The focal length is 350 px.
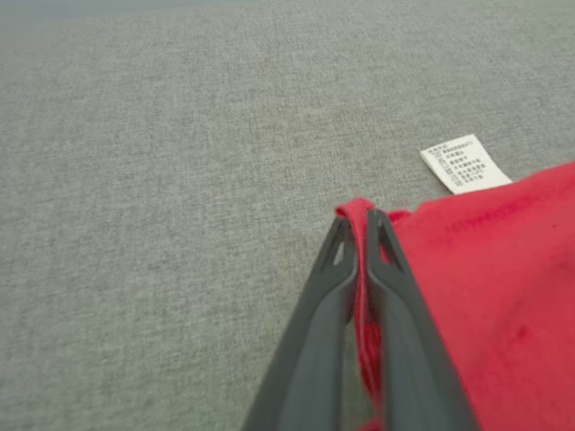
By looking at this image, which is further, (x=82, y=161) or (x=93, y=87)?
(x=93, y=87)

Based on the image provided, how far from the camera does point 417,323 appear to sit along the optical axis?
0.065 m

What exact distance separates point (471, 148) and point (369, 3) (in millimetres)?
126

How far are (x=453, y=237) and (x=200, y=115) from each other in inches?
4.57

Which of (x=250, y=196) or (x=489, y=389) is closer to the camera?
(x=489, y=389)

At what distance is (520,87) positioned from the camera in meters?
0.145

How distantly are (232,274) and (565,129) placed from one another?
149 millimetres

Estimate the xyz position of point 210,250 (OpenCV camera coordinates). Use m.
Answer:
(-0.025, 0.011, 0.122)

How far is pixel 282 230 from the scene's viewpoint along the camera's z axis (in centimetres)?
12.2

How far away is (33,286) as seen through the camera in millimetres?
125

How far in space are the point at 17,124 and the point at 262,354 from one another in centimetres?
15.1

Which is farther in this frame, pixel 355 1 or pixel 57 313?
pixel 355 1

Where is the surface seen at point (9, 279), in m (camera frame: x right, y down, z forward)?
(-0.090, 0.021, 0.128)

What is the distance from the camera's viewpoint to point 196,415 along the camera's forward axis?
0.324ft

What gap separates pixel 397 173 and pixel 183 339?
91 millimetres

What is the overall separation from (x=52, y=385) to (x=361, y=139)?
0.128 m

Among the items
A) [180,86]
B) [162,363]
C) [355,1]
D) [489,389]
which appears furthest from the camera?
[355,1]

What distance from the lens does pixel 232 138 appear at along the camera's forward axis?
0.483 feet

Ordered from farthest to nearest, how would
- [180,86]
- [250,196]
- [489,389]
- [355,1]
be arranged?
[355,1] > [180,86] > [250,196] > [489,389]

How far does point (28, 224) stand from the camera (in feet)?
0.454

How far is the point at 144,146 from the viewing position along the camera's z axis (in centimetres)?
15.1

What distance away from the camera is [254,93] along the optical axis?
0.160 metres

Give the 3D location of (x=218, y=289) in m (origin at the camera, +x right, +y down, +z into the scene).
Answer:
(-0.021, 0.023, 0.115)
